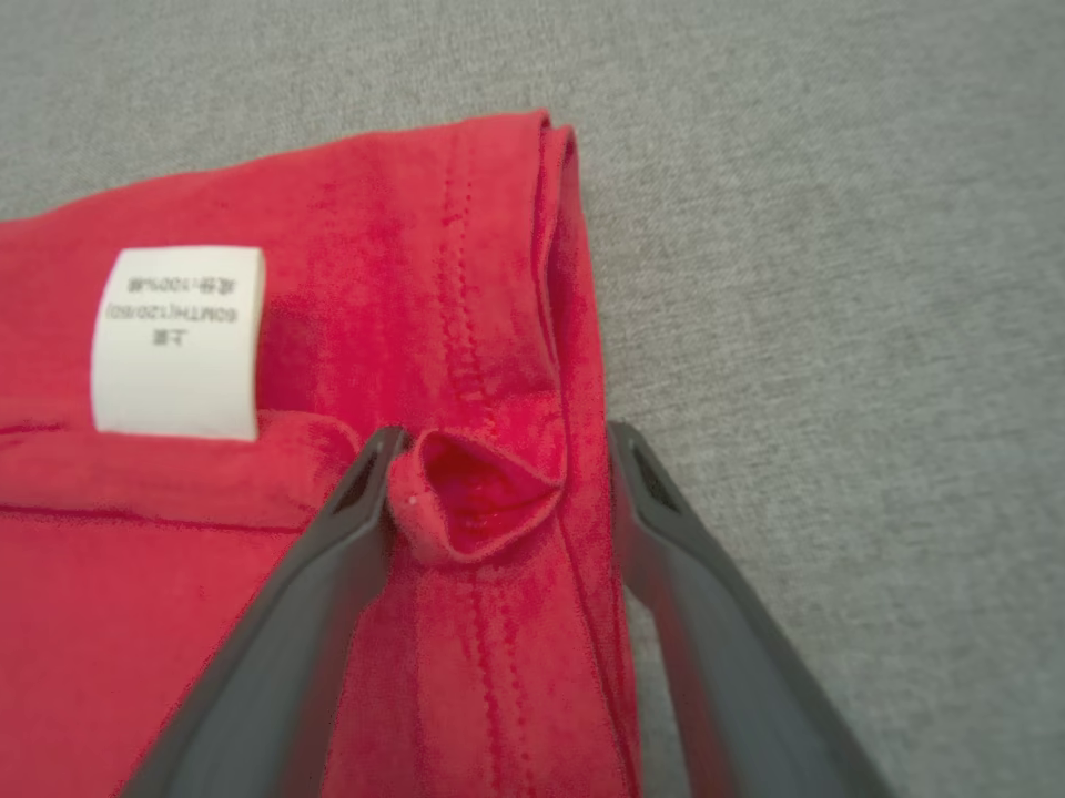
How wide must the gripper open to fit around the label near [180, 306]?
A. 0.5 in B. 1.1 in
B. 1.1 in
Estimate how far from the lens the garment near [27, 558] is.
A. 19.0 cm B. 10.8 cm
B. 10.8 cm
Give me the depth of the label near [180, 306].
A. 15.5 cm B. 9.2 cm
B. 9.2 cm
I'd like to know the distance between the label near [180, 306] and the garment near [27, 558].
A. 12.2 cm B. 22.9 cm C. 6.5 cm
C. 6.5 cm
